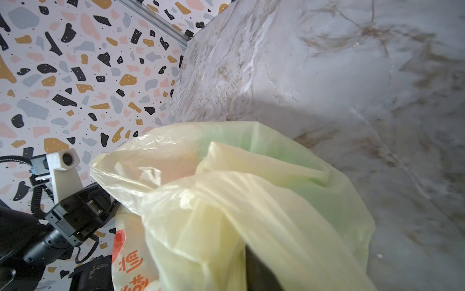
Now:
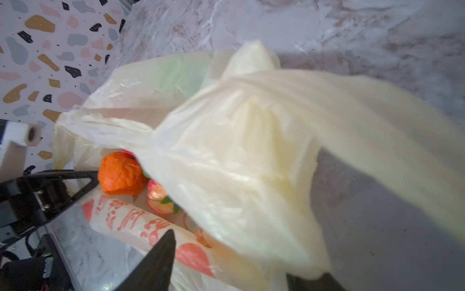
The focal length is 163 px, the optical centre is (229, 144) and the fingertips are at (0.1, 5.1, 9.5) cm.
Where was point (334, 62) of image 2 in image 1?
[414, 146]
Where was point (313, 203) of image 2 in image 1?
out of view
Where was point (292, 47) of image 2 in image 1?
[346, 110]
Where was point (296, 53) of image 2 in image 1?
[353, 122]
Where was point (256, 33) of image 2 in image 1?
[300, 84]
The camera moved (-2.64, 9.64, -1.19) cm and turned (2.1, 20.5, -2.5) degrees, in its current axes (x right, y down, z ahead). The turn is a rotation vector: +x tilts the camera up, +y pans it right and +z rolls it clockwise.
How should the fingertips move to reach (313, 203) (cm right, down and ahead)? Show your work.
Same point in image 1: out of view, so can't triangulate
Depth ≈ 15.1 cm
Right of the camera ≈ 7.8 cm
Down from the camera ≈ 5.1 cm
Offset = (right, down, depth) - fingertips = (7.8, 5.1, 15.1) - (0.1, 5.1, 9.5) = (7.7, 0.0, 5.6) cm
Is that point where the fingertips would close? no
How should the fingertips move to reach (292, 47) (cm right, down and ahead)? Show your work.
Same point in image 1: (346, 110)
Lens distortion: small
Corrected for the turn = (346, 110) rotated by (-2.1, -20.5, 2.5) degrees = (274, 124)
Parallax in y = 124 - 47 = 77 px
Pixels from centre = 124 - 144 = -20 px
Depth = (focal length × move down - pixels from centre × move ahead) / parallax = (163 × 9.64 - (-20) × (-1.19)) / 77 = (1571.32 - 23.8) / 77 = 1547.52 / 77 = 20.1 cm
Right of the camera ≈ 7.8 cm
Down from the camera ≈ -11.2 cm
Offset = (right, down, depth) - fingertips = (7.8, -11.2, 20.1) - (0.1, 5.1, 9.5) = (7.7, -16.3, 10.6) cm
Is that point where the fingertips would close? no
